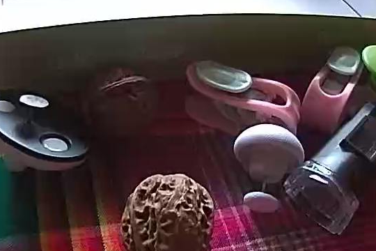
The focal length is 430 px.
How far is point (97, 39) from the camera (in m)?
0.162
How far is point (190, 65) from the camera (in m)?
0.165
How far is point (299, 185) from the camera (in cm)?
14.1
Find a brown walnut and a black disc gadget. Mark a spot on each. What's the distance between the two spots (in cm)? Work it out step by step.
Brown walnut: pixel (168, 226), depth ~ 11.4 cm
Black disc gadget: pixel (32, 130), depth ~ 14.2 cm
Difference in the image plane ~ 5.3 cm
Depth difference = 14.2 - 11.4 = 2.8 cm
Straight-line distance = sqrt(difference in the image plane**2 + depth difference**2) = sqrt(5.3**2 + 2.8**2) = 6.0 cm
